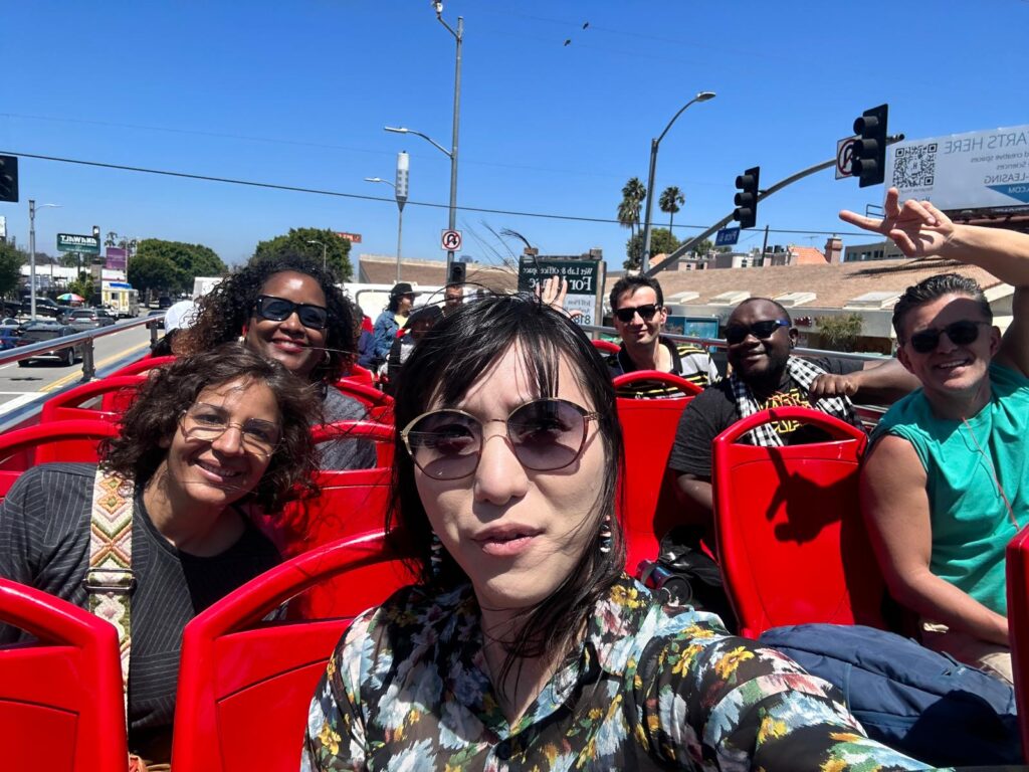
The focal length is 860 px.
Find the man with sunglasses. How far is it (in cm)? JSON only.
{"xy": [767, 390], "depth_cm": 272.5}
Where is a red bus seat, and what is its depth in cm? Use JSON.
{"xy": [794, 526], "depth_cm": 217.1}
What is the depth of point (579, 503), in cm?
122.5
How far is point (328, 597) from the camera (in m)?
1.939
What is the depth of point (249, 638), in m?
1.400
